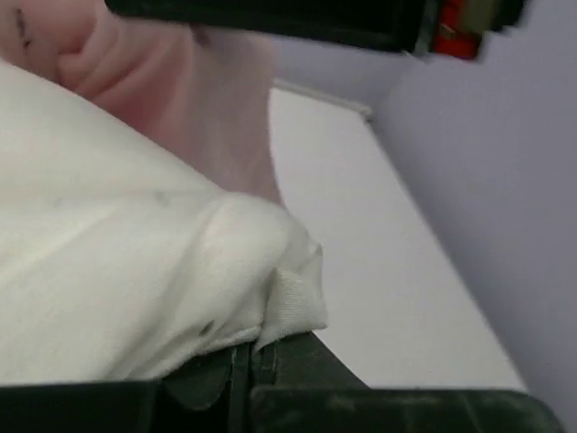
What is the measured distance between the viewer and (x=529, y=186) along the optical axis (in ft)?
2.406

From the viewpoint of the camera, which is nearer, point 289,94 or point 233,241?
point 233,241

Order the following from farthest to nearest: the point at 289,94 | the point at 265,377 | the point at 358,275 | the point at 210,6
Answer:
1. the point at 289,94
2. the point at 358,275
3. the point at 210,6
4. the point at 265,377

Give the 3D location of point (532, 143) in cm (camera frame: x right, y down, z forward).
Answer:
(36.5, -10.9, 73.8)

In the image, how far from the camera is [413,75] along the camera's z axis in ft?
3.018

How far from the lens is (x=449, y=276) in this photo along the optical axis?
761 millimetres

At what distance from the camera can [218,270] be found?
96 mm

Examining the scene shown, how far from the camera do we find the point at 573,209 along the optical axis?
68.3 centimetres

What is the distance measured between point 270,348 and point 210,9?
0.278 feet

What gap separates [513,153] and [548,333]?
27.3 centimetres

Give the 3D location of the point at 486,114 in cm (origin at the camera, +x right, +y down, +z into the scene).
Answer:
(32.0, -16.5, 80.0)

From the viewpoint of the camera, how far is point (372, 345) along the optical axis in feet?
1.802

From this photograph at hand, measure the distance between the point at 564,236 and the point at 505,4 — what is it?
67.9cm

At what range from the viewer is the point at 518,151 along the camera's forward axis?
0.753 metres

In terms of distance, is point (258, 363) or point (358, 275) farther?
point (358, 275)

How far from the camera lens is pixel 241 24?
12.7cm

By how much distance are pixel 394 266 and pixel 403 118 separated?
35.5 cm

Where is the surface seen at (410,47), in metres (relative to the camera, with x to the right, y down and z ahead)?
(0.030, -0.041, 0.121)

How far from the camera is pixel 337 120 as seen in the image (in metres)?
0.901

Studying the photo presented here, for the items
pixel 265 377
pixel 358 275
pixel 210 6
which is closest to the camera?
pixel 265 377

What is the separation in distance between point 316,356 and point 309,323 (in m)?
0.013

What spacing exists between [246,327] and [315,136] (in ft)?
2.398

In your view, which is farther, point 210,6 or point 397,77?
point 397,77
